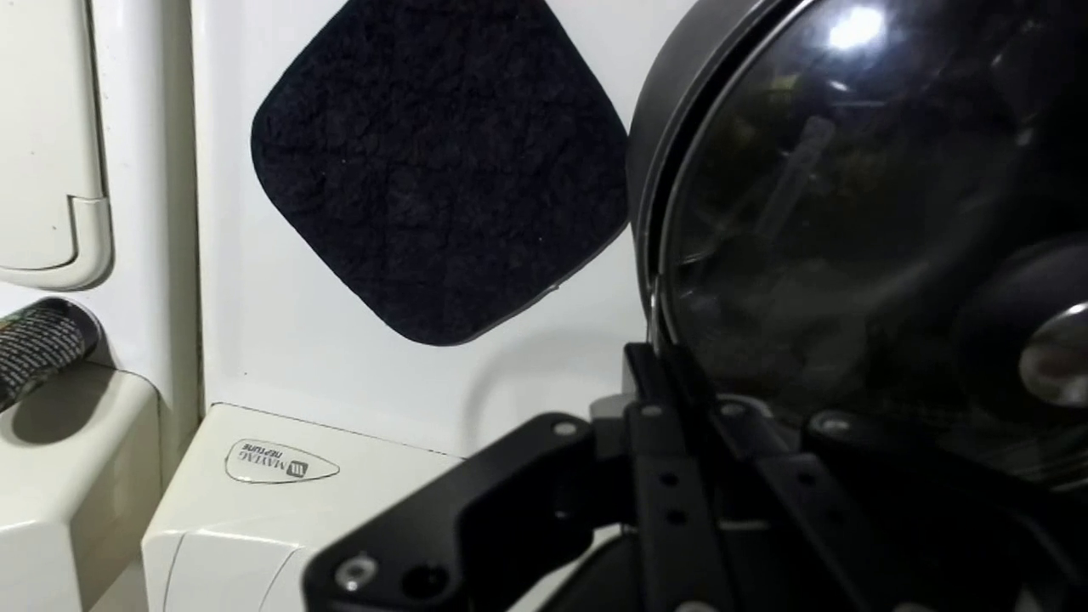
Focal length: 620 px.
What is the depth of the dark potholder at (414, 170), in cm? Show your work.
Physical size: about 16.3 cm
Edges: (310, 245), (577, 53)
Apparent size = sqrt((577 - 310)^2 + (245 - 53)^2) = 329 px
Depth = focal length * physical size / apparent size = 620 * 16.3 / 329 = 30.7 cm
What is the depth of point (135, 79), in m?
0.293
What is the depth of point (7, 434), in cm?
34.3
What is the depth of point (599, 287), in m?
0.335
